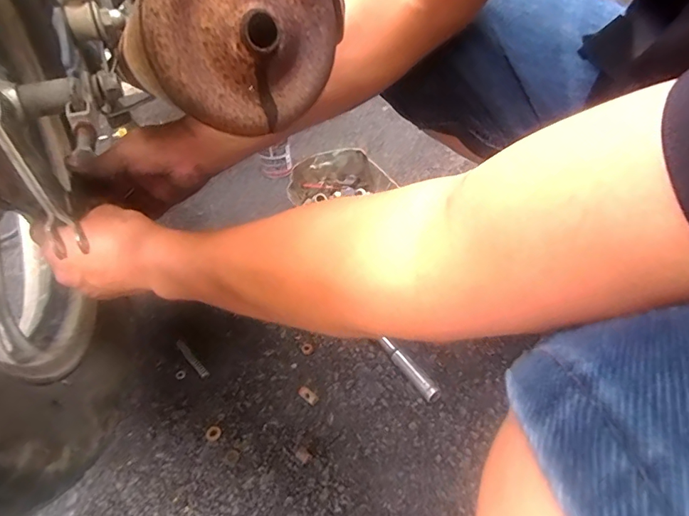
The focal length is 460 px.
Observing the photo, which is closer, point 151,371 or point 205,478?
point 205,478

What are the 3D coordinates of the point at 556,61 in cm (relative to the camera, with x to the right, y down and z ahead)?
(17.7, -16.5, 38.9)

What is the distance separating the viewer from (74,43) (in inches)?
14.00

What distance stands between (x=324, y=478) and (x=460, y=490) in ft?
0.426

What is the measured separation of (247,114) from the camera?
0.817ft

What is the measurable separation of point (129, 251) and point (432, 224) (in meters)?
0.249

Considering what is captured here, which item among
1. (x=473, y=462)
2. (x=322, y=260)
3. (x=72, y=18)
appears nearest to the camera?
(x=322, y=260)

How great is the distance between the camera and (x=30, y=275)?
47.9 centimetres

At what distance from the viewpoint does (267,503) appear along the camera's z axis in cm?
43.5

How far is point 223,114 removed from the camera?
0.794ft

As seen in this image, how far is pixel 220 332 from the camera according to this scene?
0.592 metres

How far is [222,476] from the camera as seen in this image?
457 mm

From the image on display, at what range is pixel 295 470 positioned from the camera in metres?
0.457

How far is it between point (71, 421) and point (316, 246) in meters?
0.215

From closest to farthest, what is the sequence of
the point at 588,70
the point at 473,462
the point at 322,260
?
the point at 322,260 → the point at 588,70 → the point at 473,462

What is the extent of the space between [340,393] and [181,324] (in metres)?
0.238

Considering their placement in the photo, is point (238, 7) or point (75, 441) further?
point (75, 441)

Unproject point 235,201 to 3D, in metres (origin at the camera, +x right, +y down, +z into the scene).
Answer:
(-0.198, -0.103, 0.825)

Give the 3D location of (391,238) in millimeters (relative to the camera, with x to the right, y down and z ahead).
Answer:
(20, -8, 197)

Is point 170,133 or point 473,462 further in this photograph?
point 473,462

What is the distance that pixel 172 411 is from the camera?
1.694 feet

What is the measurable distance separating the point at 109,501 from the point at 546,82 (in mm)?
561

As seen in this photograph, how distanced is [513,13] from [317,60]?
9.01 inches
